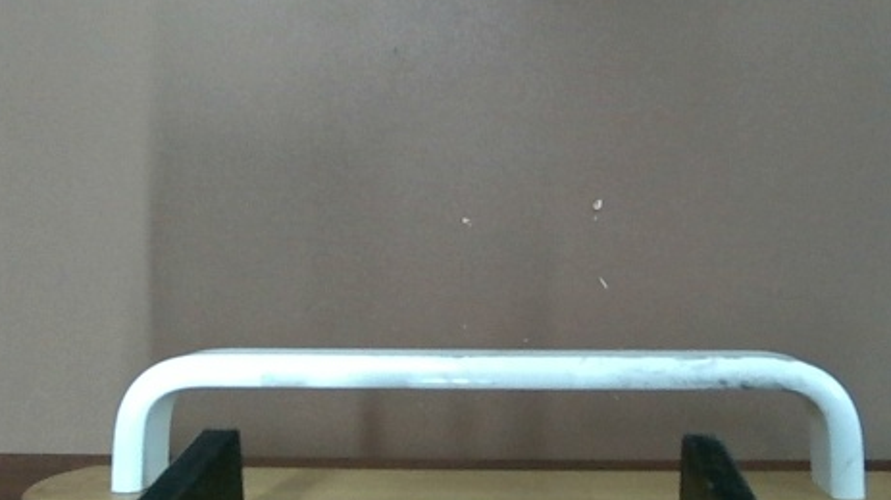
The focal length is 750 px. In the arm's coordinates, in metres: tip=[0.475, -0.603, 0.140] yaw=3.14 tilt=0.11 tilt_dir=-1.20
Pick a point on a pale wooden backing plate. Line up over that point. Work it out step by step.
Pale wooden backing plate: pixel (281, 493)
Where the gripper would land: (464, 463)
Error right in the image ≈ -0.041 m
Error up in the image ≈ -0.004 m
Image right, in the arm's axes = (cos(yaw), sin(yaw)) = (cos(3.14), sin(3.14)) = (-1.000, 0.002)
Image up, in the arm's axes = (-sin(yaw), cos(yaw)) = (-0.002, -1.000)
Move = error right × image right + error up × image up = -0.041 × (-1.000, 0.002) + (-0.004) × (-0.002, -1.000) = (0.041, 0.004) m
Goal = tip + move = (0.475, -0.603) + (0.041, 0.004) = (0.516, -0.599) m
Distance to move = √(0.041² + 0.004²) = 0.041 m
Lined up before moving (within 0.02 m)? 0.041 ≥ 0.02, so no
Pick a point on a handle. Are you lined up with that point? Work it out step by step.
Handle: pixel (226, 368)
Where the gripper would land: (464, 463)
Error right in the image ≈ -0.056 m
Error up in the image ≈ 0.022 m
Image right, in the arm's axes = (cos(yaw), sin(yaw)) = (cos(3.14), sin(3.14)) = (-1.000, 0.002)
Image up, in the arm's axes = (-sin(yaw), cos(yaw)) = (-0.002, -1.000)
Move = error right × image right + error up × image up = -0.056 × (-1.000, 0.002) + 0.022 × (-0.002, -1.000) = (0.056, -0.022) m
Goal = tip + move = (0.475, -0.603) + (0.056, -0.022) = (0.531, -0.625) m
Distance to move = √(0.056² + (-0.022)²) = 0.060 m
Lined up (within 0.02 m)? 0.060 ≥ 0.02, so no
